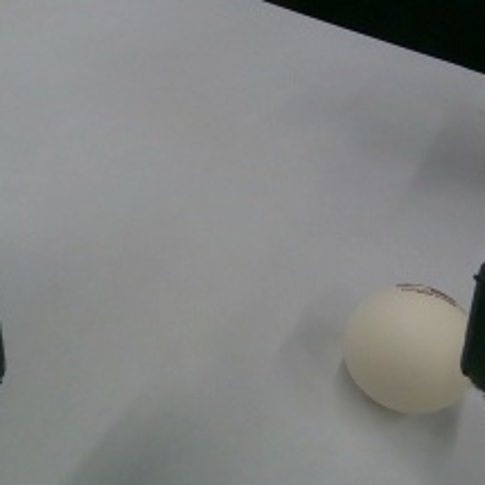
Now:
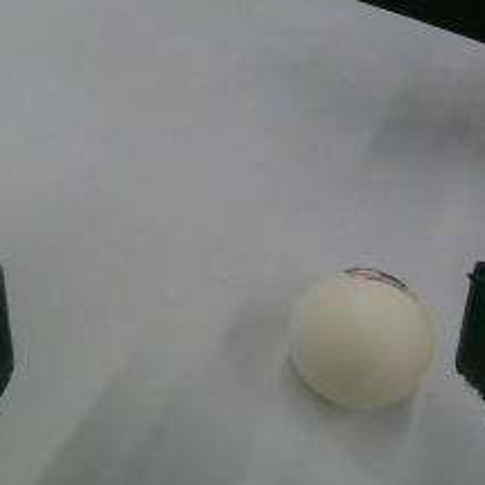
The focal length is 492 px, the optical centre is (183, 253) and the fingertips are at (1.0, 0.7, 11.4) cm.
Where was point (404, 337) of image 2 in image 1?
[454, 345]
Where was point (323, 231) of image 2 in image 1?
[371, 253]
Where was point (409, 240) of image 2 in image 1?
[453, 265]
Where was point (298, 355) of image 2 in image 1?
[352, 364]
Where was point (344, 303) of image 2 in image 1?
[395, 315]
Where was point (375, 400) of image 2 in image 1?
[425, 405]
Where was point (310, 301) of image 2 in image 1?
[363, 313]
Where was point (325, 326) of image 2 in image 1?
[379, 335]
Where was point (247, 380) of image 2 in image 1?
[302, 386]
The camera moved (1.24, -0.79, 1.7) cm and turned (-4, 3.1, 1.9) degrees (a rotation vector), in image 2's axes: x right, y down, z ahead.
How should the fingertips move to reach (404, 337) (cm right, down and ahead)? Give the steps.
Match in image 1: (454, 345)
Lens distortion: small
Without the rotation = (454, 345) rotated by (4, -3.1, -1.9) degrees = (420, 300)
Parallax in y = 300 - 337 = -37 px
Pixels from centre = 300 - 253 = 47 px
Depth = (focal length * move down - pixels from centre * move ahead) / parallax = (492 * (-0.79) - 47 * 1.7) / (-37) = (-388.68 - 79.9) / (-37) = -468.58 / (-37) = 12.7 cm
Right of the camera = (x - centre x) * depth / focal length = (404 - 183) * 12.7 / 492 = 5.7 cm
Down from the camera = (y - centre y) * depth / focal length = (337 - 253) * 12.7 / 492 = 2.2 cm
From the fingertips = (right, down, depth) - fingertips = (5.7, 2.2, 12.7) - (1.0, 0.7, 11.4) = (4.7, 1.5, 1.3) cm
Would closing now pinch that exact spot? maybe
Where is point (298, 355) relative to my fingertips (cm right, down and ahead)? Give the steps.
Match in image 1: (352, 364)
Lens distortion: small
Without the rotation = (352, 364) rotated by (4, -3.1, -1.9) degrees = (324, 322)
Parallax in y = 322 - 355 = -33 px
Pixels from centre = 322 - 253 = 69 px
Depth = (focal length * move down - pixels from centre * move ahead) / parallax = (492 * (-0.79) - 69 * 1.7) / (-33) = (-388.68 - 117.3) / (-33) = -505.98 / (-33) = 15.3 cm
Right of the camera = (x - centre x) * depth / focal length = (298 - 183) * 15.3 / 492 = 3.6 cm
Down from the camera = (y - centre y) * depth / focal length = (355 - 253) * 15.3 / 492 = 3.2 cm
From the fingertips = (right, down, depth) - fingertips = (3.6, 3.2, 15.3) - (1.0, 0.7, 11.4) = (2.6, 2.5, 3.9) cm
Would closing now pinch that exact spot? no
